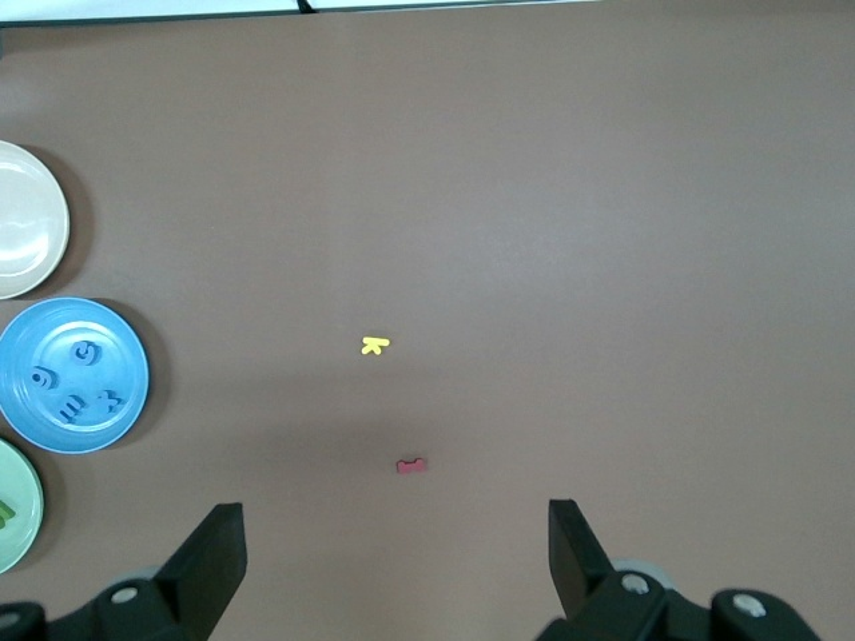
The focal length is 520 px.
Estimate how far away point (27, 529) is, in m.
0.664
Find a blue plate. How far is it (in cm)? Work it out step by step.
Position in the image: (40, 341)
Endpoints: (74, 298), (74, 453)
Span in the image = 453 - 298 = 155 px
True span ≈ 19.6 cm
Depth = focal length × true span / span in the image = 520 × 19.6 / 155 = 65.8 cm
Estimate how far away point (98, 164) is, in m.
0.654
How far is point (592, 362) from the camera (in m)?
0.655
